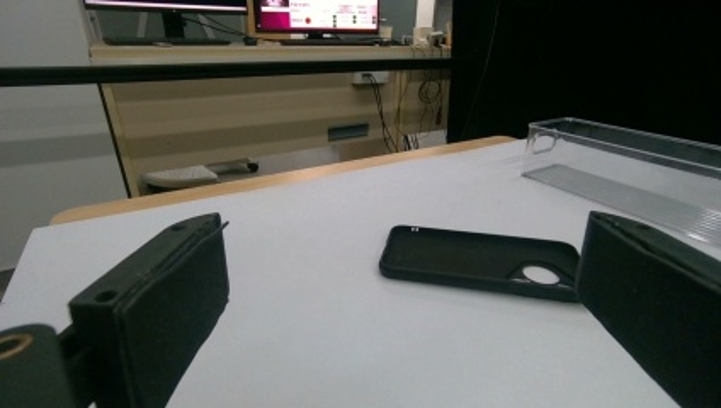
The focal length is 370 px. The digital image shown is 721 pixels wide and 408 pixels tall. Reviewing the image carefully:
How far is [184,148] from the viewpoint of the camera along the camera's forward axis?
138.1 centimetres

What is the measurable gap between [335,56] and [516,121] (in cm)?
74.3

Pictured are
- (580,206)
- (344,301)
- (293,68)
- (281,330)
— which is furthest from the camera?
(293,68)

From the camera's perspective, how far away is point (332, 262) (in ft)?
1.051

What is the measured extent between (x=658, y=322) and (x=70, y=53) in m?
1.436

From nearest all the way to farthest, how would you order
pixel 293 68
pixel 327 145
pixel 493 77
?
pixel 293 68
pixel 493 77
pixel 327 145

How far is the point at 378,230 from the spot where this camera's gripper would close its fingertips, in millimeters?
262

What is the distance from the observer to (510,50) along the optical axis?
1322 millimetres

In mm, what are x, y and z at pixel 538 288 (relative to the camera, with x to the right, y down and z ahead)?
(133, 63, 278)

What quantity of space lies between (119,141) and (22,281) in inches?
45.75

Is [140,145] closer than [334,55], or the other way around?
[140,145]

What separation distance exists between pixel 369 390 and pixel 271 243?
0.179m

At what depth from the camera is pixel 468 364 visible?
0.222 meters

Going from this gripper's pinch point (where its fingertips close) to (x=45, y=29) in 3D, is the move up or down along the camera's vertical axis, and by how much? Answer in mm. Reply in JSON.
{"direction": "up", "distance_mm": 499}

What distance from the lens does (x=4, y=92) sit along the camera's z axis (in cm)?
105.2

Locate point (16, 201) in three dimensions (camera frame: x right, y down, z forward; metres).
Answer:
(-1.081, -0.009, 1.145)

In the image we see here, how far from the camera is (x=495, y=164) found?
573 millimetres

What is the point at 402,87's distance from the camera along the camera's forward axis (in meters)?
1.755

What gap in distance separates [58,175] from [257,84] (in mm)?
726

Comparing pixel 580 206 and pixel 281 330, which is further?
pixel 580 206

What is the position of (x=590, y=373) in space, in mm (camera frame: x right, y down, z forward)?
(136, 100, 218)

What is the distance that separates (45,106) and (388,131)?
1.296 meters

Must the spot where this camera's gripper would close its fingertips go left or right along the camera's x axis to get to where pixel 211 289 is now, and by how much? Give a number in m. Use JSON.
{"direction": "left", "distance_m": 0.043}

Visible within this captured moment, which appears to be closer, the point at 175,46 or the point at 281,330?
the point at 281,330

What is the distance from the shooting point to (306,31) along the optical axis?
1789mm

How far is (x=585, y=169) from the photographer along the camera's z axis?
1.460 feet

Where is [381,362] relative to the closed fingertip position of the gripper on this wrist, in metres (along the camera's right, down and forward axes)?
(0.002, 0.089, 0.109)
